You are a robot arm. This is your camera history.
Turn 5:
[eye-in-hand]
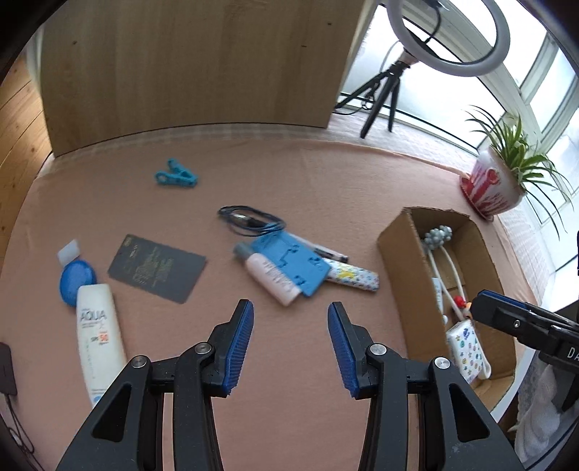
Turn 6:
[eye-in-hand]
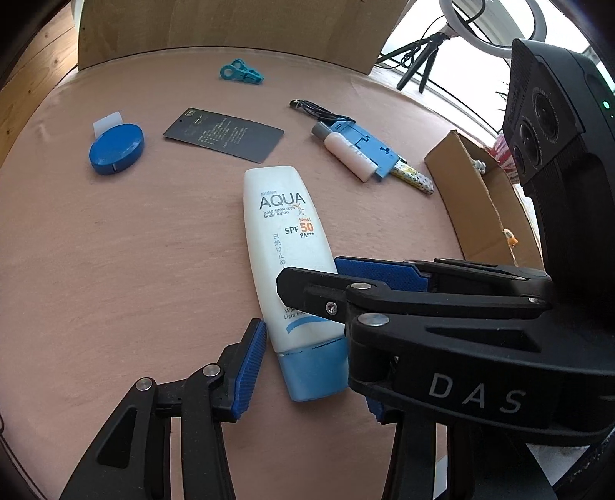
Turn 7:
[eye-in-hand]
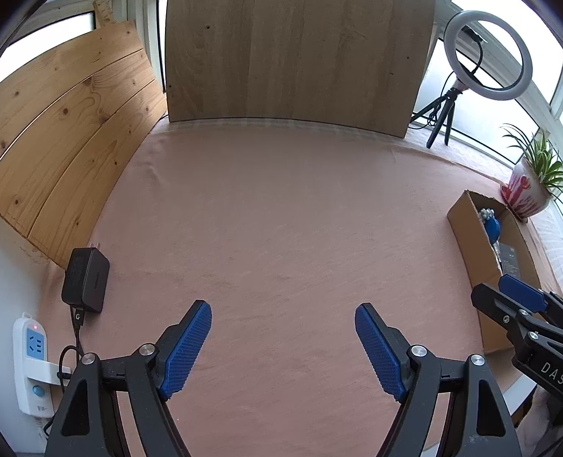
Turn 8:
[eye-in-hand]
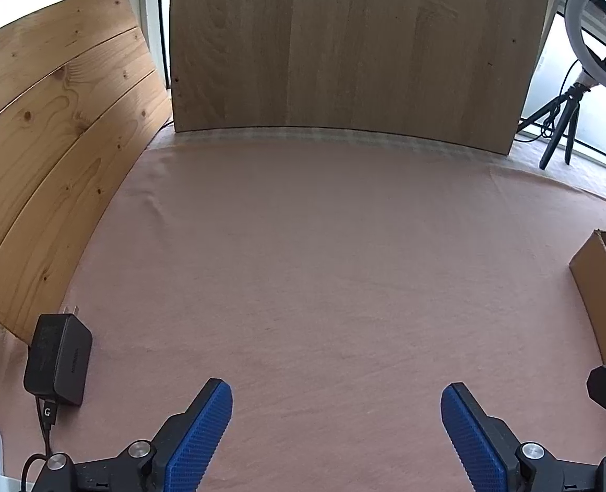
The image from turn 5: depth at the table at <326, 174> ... 0.31 metres
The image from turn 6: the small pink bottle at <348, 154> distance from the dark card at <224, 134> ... 0.11 metres
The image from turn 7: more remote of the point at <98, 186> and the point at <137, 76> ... the point at <137, 76>
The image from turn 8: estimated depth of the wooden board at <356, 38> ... 0.38 metres
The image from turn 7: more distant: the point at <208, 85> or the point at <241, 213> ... the point at <208, 85>
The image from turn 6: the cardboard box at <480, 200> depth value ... 0.20 metres
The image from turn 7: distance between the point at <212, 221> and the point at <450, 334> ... 0.33 metres
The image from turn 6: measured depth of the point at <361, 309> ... 0.07 metres
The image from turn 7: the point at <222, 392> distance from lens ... 0.16 metres
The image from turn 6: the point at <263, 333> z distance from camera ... 0.11 metres
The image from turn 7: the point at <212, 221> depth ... 0.27 metres
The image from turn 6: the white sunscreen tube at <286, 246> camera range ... 0.13 metres
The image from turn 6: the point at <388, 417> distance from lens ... 0.06 metres
